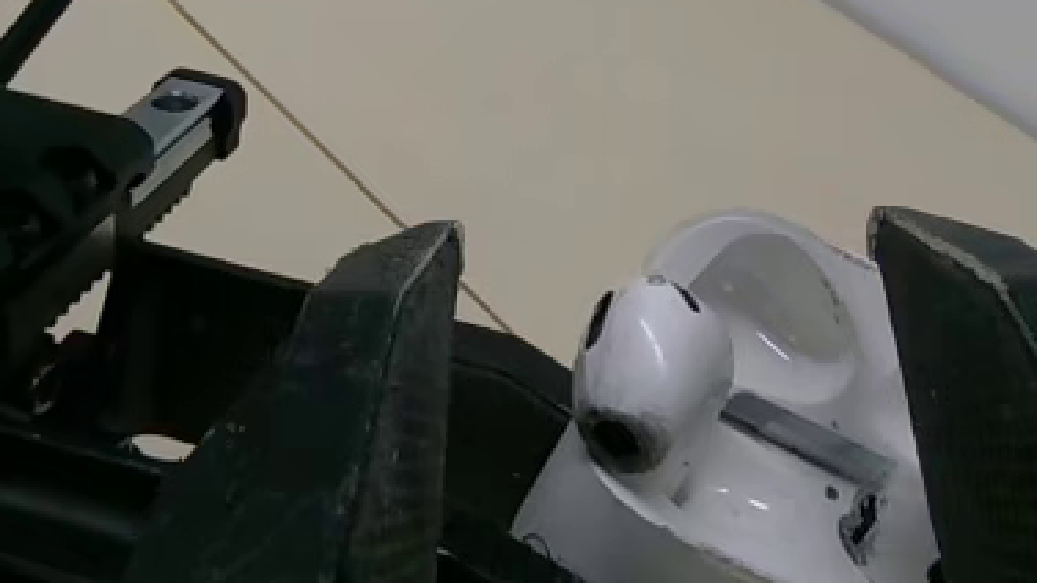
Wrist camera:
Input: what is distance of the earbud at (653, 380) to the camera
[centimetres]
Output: Around 10 centimetres.
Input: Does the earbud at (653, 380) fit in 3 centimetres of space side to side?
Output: Yes.
